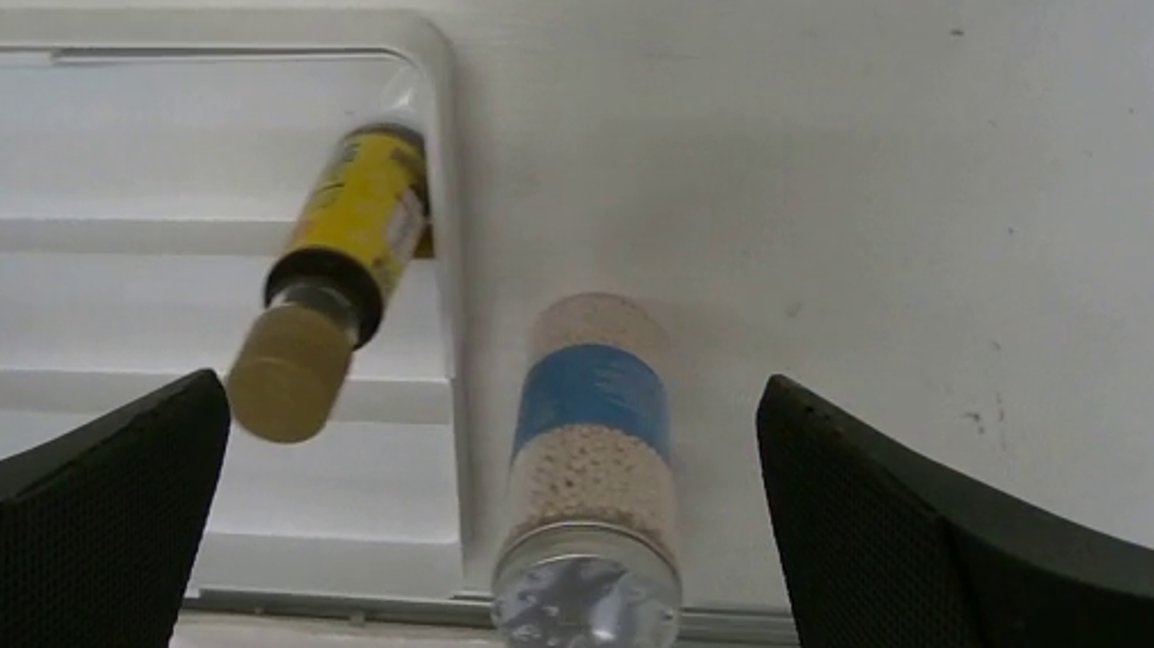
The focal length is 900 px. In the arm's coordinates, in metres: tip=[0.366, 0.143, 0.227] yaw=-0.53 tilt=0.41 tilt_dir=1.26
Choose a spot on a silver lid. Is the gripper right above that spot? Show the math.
Silver lid: pixel (584, 608)
Where the gripper would land: (565, 74)
Error right in the picture: about 0.017 m
Error up in the picture: about -0.121 m
Picture right, in the arm's axes = (cos(yaw), sin(yaw)) = (cos(-0.53), sin(-0.53)) = (0.863, -0.506)
Picture up, in the arm's axes = (-sin(yaw), cos(yaw)) = (0.506, 0.863)
Move = error right * picture right + error up * picture up = 0.017 * (0.863, -0.506) + (-0.121) * (0.506, 0.863) = (-0.047, -0.113) m
Target = tip + move = (0.366, 0.143) + (-0.047, -0.113) = (0.319, 0.030) m
Distance to move = sqrt((-0.047)^2 + (-0.113)^2) = 0.122 m
Lined up (within 0.02 m)? 0.122 >= 0.02, so no
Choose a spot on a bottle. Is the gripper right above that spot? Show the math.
Bottle: pixel (331, 284)
Where the gripper would land: (565, 74)
Error right in the picture: about -0.059 m
Error up in the picture: about -0.032 m
Picture right, in the arm's axes = (cos(yaw), sin(yaw)) = (cos(-0.53), sin(-0.53)) = (0.863, -0.506)
Picture up, in the arm's axes = (-sin(yaw), cos(yaw)) = (0.506, 0.863)
Move = error right * picture right + error up * picture up = -0.059 * (0.863, -0.506) + (-0.032) * (0.506, 0.863) = (-0.067, 0.002) m
Target = tip + move = (0.366, 0.143) + (-0.067, 0.002) = (0.299, 0.145) m
Distance to move = sqrt((-0.067)^2 + 0.002^2) = 0.067 m
Lined up (within 0.02 m)? 0.067 >= 0.02, so no
